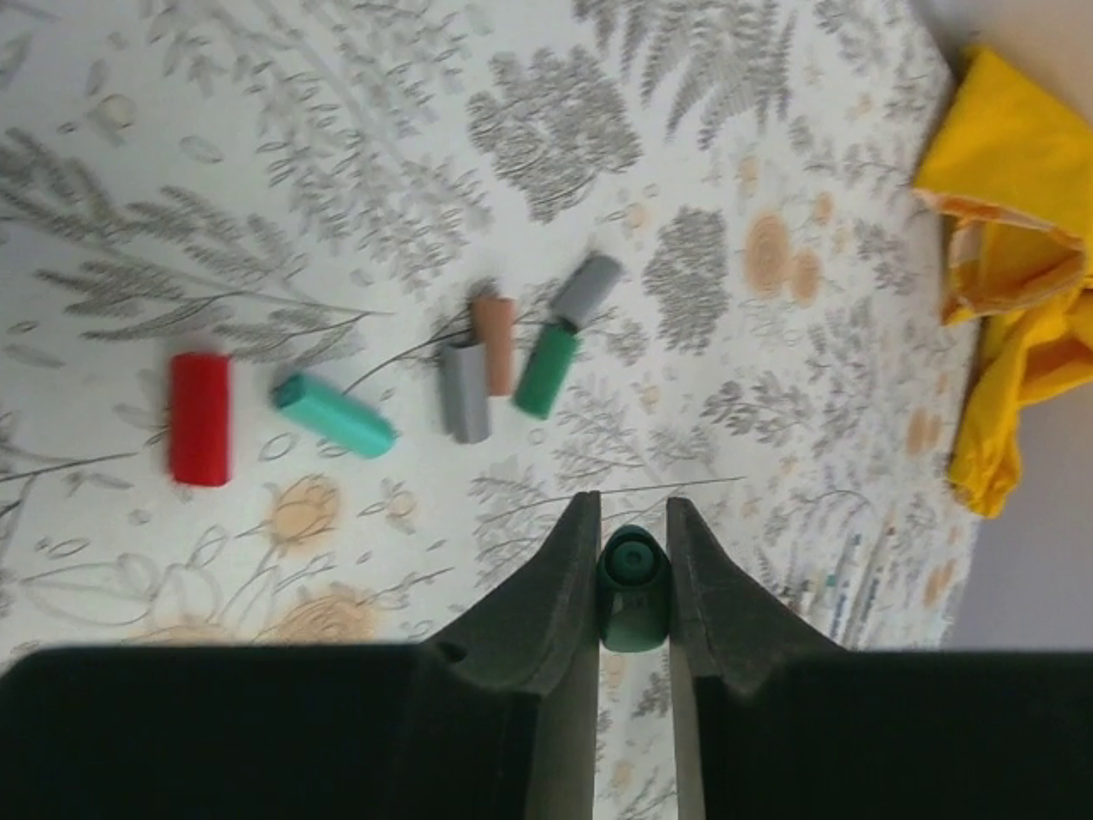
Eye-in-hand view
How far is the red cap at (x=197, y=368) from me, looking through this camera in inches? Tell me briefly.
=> Its depth is about 6.5 inches.
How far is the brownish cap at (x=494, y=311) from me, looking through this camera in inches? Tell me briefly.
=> Its depth is about 8.9 inches.
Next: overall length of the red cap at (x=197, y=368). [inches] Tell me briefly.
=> That's around 1.2 inches.
